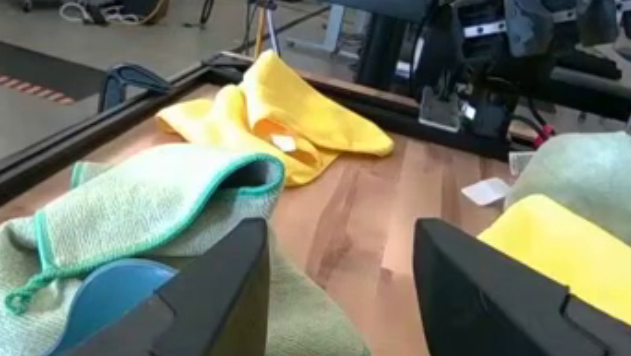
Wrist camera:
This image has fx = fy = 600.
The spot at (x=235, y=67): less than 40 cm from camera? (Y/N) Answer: N
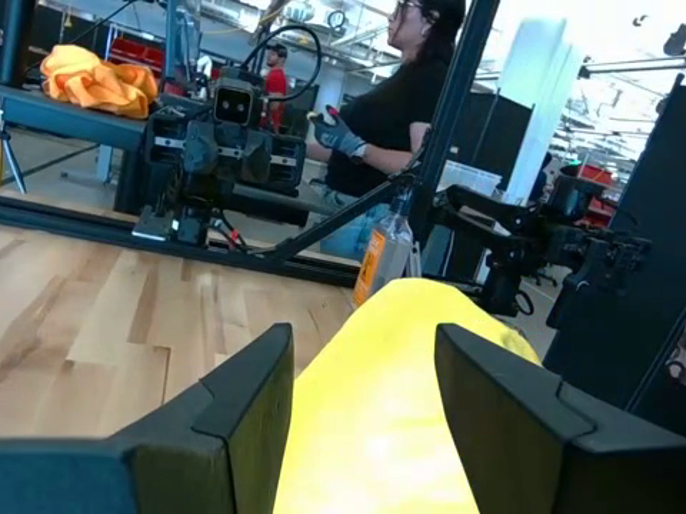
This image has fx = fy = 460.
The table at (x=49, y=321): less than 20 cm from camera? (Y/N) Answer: N
